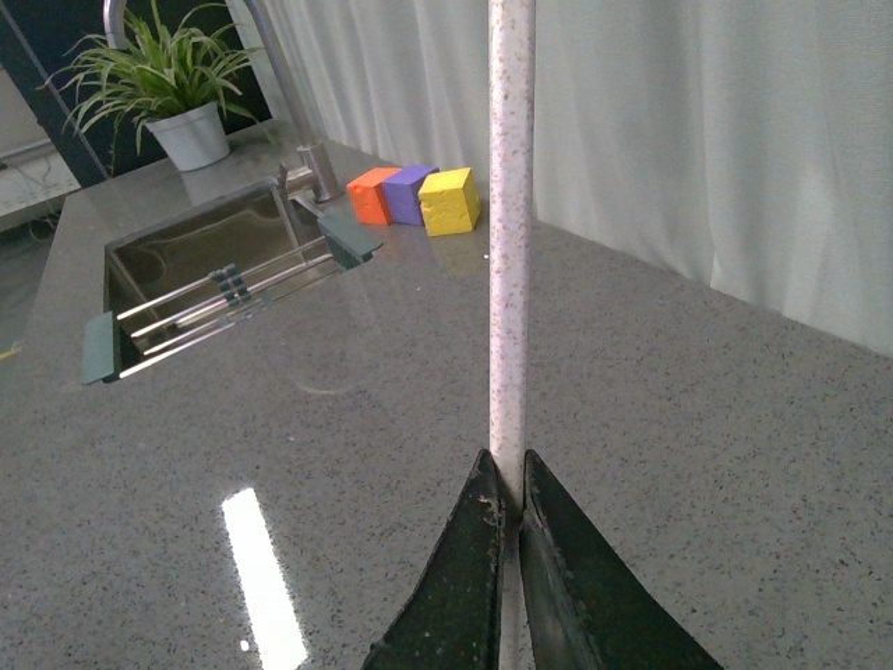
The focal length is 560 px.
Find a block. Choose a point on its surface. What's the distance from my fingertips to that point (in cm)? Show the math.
Where the fingertips would meet: at (490, 466), depth ≈ 10.0 cm
Block: at (448, 194), depth ≈ 67.1 cm
Forward = object depth - fingertip depth = 67.1 - 10.0 = 57.1 cm
Right of the fingertips ≈ -0.6 cm
Down from the fingertips ≈ -20.0 cm
Total distance = √(forward² + right² + down²) = √(57.1² + (-0.6)² + (-20.0)²) = 60.5 cm
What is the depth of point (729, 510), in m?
0.312
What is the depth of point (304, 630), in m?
0.315
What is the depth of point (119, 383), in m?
0.617
